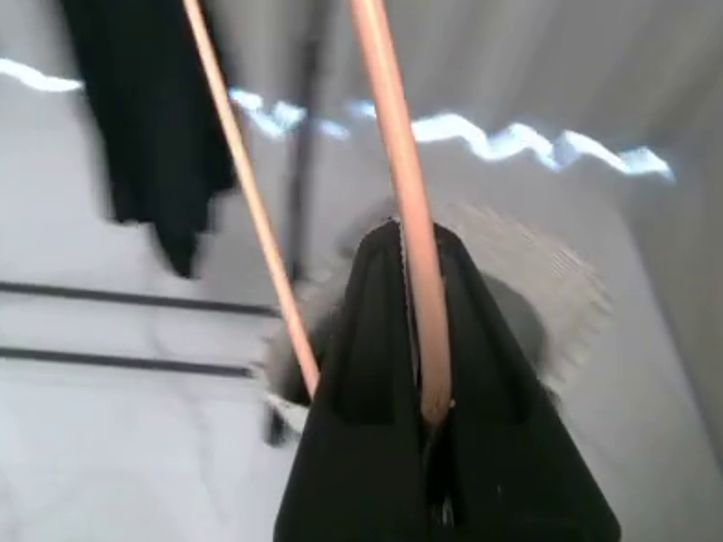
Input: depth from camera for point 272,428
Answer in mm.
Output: 1118
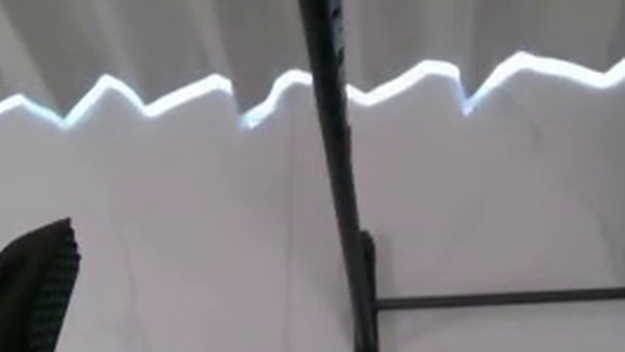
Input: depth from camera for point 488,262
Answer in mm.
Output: 1212
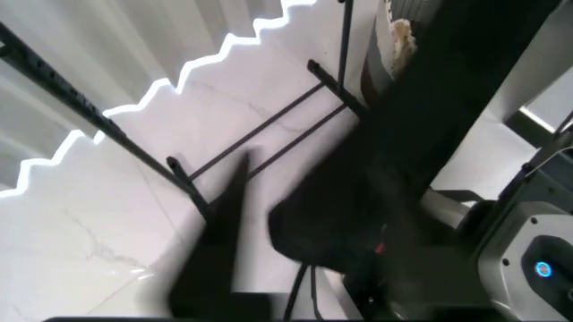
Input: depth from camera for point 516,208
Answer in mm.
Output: 341
